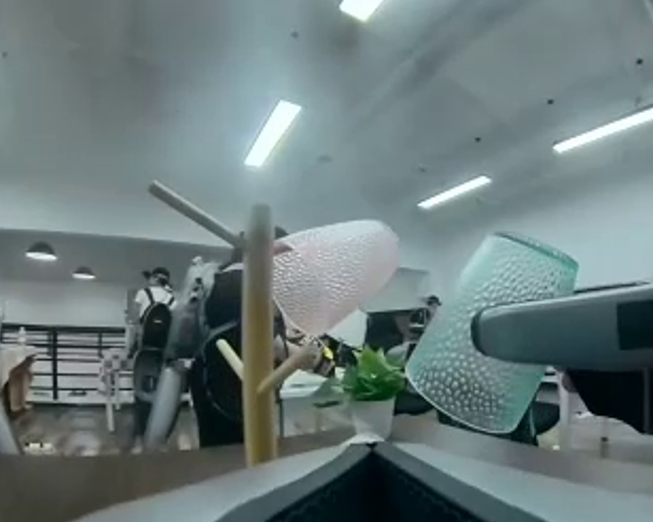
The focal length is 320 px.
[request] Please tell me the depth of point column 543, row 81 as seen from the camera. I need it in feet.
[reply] 8.9 ft or so.
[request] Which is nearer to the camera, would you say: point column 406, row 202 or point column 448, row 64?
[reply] Point column 448, row 64 is in front.
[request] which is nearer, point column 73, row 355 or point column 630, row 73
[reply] Point column 630, row 73 is nearer.
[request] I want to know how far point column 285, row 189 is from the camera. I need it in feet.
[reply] About 17.0 ft.
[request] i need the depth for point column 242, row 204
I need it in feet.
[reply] I'd estimate 15.5 ft.
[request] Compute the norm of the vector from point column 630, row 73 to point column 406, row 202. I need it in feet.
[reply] Close to 13.3 ft.
